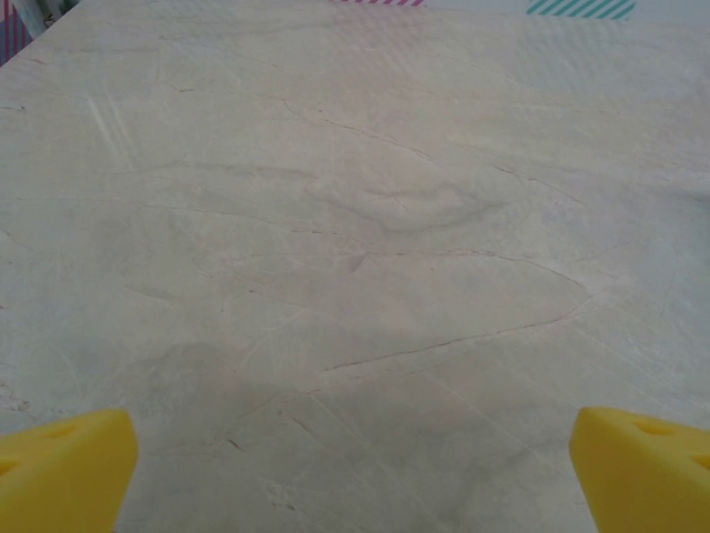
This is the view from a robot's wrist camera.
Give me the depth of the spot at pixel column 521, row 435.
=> 5.9 in
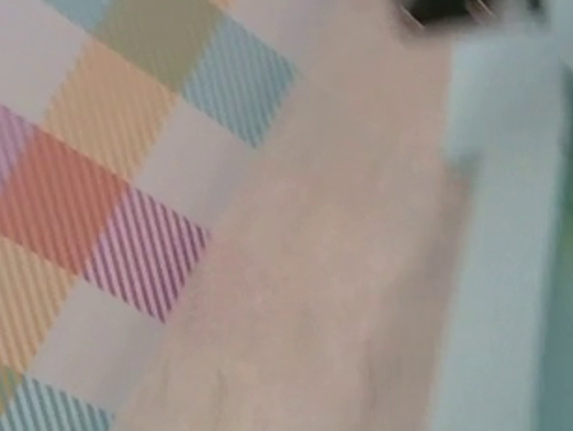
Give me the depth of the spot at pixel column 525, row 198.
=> 7.8 in
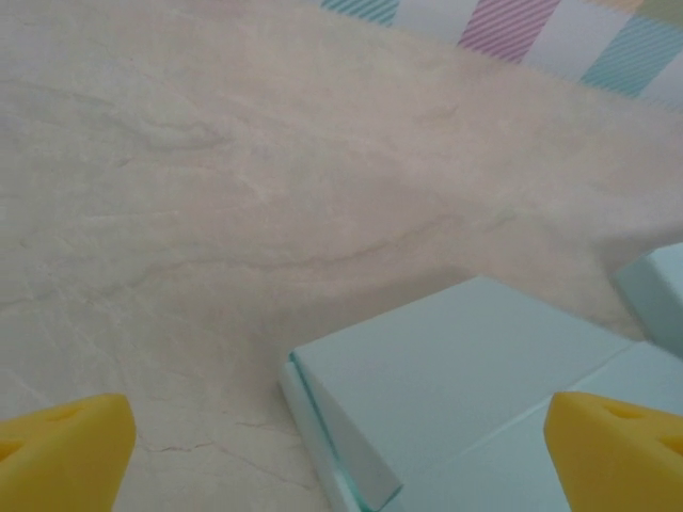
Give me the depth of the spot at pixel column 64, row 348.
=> 9.5 in
